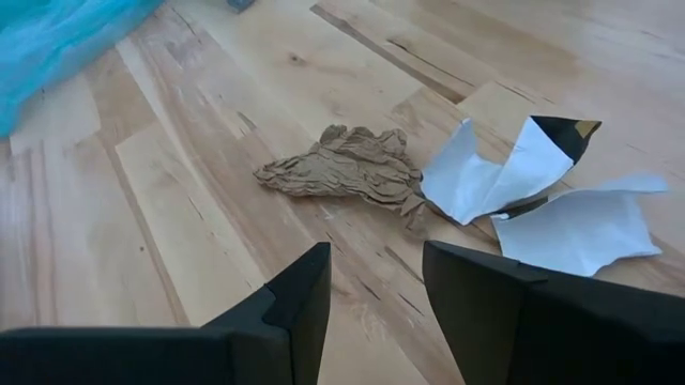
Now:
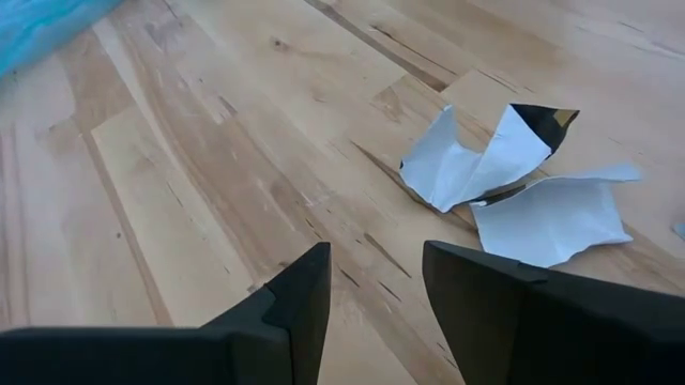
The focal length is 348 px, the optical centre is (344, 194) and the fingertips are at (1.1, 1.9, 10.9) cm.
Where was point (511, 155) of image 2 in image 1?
[532, 167]
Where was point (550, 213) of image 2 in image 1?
[574, 226]
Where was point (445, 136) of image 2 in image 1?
[464, 148]
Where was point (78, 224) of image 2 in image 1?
[104, 237]
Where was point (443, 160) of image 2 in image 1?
[463, 173]
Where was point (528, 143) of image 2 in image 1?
[549, 155]
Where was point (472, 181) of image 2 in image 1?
[492, 193]
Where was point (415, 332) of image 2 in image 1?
[438, 345]
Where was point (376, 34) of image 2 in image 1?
[391, 48]
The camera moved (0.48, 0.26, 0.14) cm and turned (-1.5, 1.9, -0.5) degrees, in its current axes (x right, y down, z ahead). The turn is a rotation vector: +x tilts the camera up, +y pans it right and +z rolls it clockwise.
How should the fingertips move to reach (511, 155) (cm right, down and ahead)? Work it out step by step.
In image 1: (532, 167)
Lens distortion: small
Without the rotation = (532, 167) rotated by (1.5, -1.9, 0.5) degrees = (518, 160)
Parallax in x = 518 - 511 = 7 px, too small to triangulate
Depth by eye ≈ 18.1 cm
Right of the camera = (x - centre x) · depth / focal length = (511 - 344) · 18.1 / 348 = 8.7 cm
Down from the camera = (y - centre y) · depth / focal length = (155 - 194) · 18.1 / 348 = -2.0 cm
Offset = (right, down, depth) - fingertips = (8.7, -2.0, 18.1) - (1.1, 1.9, 10.9) = (7.6, -3.9, 7.2) cm
Between the fingers? no
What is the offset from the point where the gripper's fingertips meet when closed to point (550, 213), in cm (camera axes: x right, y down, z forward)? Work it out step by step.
In image 1: (574, 226)
Lens distortion: small
Without the rotation = (574, 226) rotated by (1.5, -1.9, 0.5) degrees = (557, 218)
Parallax in x = 557 - 550 = 7 px, too small to triangulate
Depth by eye ≈ 18.5 cm
Right of the camera = (x - centre x) · depth / focal length = (550 - 344) · 18.5 / 348 = 11.0 cm
Down from the camera = (y - centre y) · depth / focal length = (213 - 194) · 18.5 / 348 = 1.0 cm
Offset = (right, down, depth) - fingertips = (11.0, 1.0, 18.5) - (1.1, 1.9, 10.9) = (9.9, -0.9, 7.6) cm
Between the fingers? no
